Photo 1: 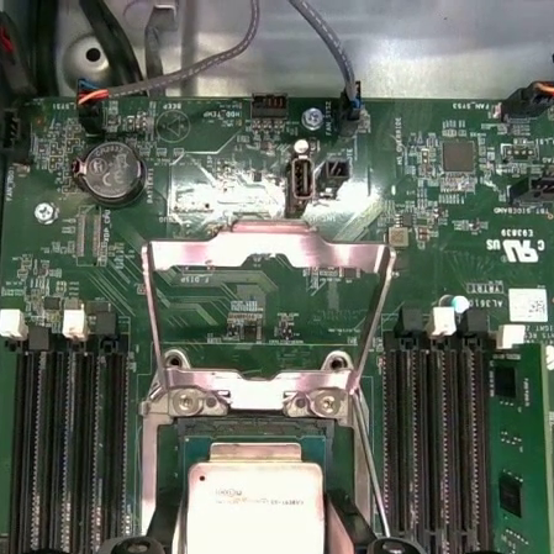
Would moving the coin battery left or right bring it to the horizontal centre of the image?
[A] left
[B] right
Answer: B
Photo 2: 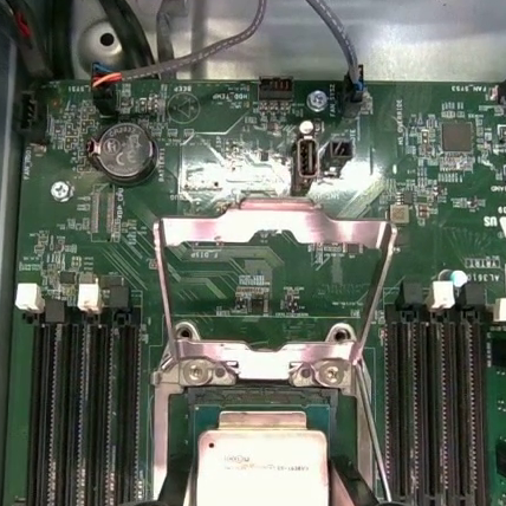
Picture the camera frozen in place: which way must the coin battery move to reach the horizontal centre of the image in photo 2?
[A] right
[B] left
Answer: A
